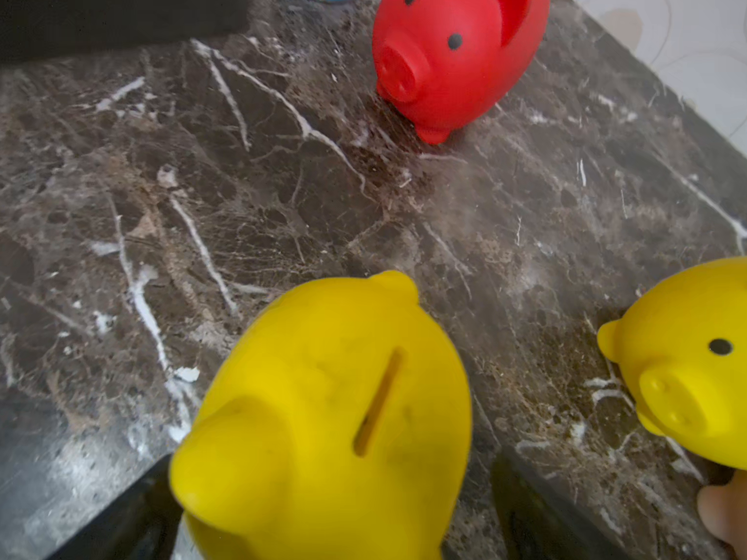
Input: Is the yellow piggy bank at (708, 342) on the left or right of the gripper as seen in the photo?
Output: right
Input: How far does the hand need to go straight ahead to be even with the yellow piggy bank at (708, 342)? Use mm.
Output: about 70 millimeters
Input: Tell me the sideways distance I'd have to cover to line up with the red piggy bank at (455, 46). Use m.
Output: right by 0.065 meters
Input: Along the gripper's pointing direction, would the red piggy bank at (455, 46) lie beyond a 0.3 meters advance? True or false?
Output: false
